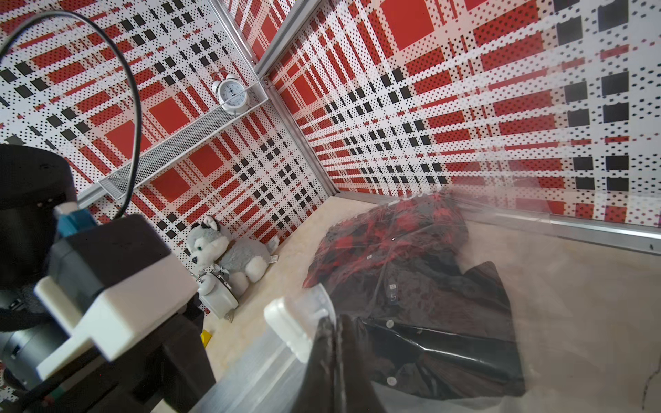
Distance of the surface at (437, 272) from the lens?
A: 38 centimeters
B: 78 centimeters
Answer: A: 38 centimeters
Quick one: depth of the surface at (127, 87)?
A: 59 centimeters
B: 21 centimeters
C: 13 centimeters
D: 36 centimeters
Answer: A: 59 centimeters
Could you estimate how far the surface at (422, 84) is from the camera?
A: 72 centimeters
B: 40 centimeters
C: 23 centimeters
Answer: B: 40 centimeters
camera to the surface at (372, 239) distance pls
A: 88 centimeters
B: 51 centimeters
C: 30 centimeters
Answer: B: 51 centimeters
Say how far the surface at (437, 272) is from the surface at (127, 87).
A: 82 centimeters
B: 38 centimeters
C: 387 centimeters
D: 178 centimeters
Answer: A: 82 centimeters
Depth-wise, which is further back, the surface at (475, 377) or the surface at (341, 16)?
A: the surface at (341, 16)
B: the surface at (475, 377)
Answer: A: the surface at (341, 16)
Judging from the image, how far is the surface at (269, 78) from the surface at (372, 239)?
A: 257 centimeters
B: 122 centimeters
C: 58 centimeters
D: 28 centimeters
Answer: C: 58 centimeters
